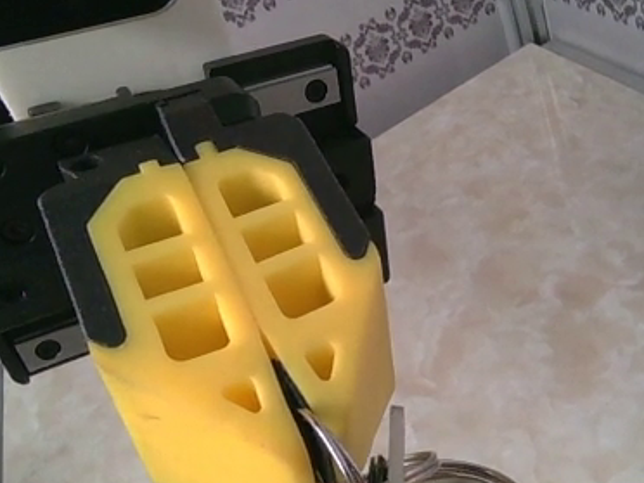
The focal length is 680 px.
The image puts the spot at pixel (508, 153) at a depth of 667 mm.
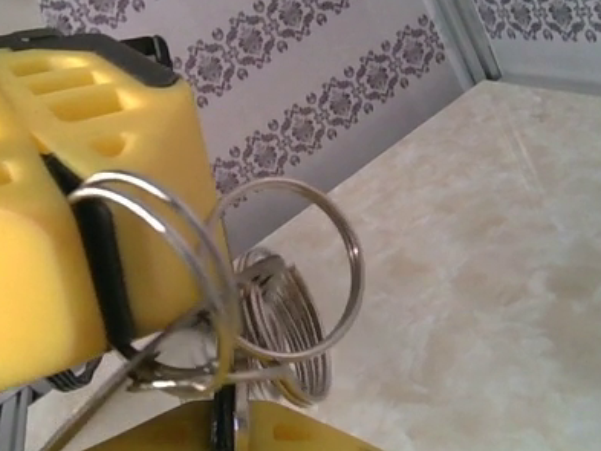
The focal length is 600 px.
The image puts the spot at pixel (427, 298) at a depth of 523 mm.
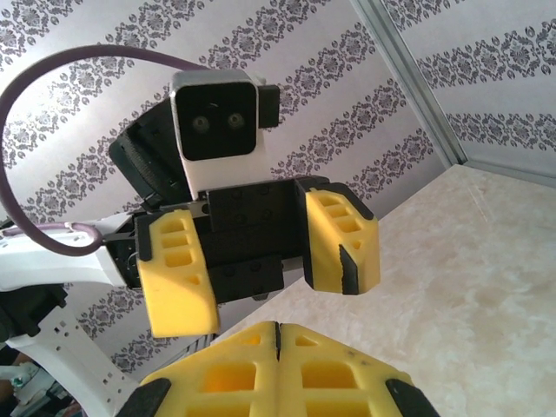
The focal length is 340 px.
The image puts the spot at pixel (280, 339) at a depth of 80 mm.
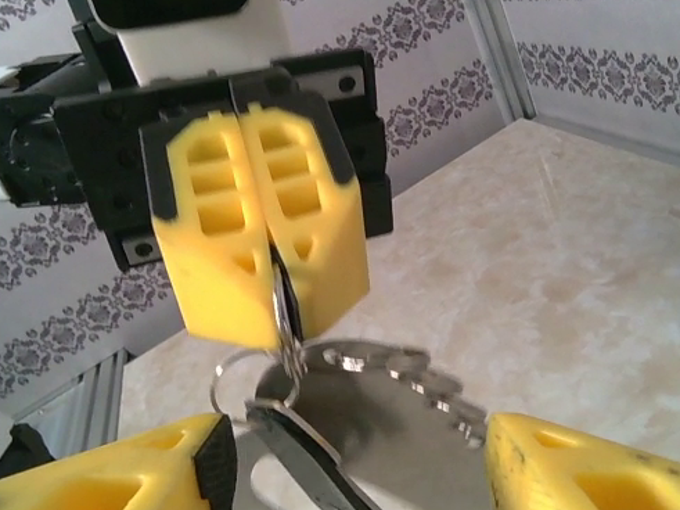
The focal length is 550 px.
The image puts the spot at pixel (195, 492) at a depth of 77 mm.
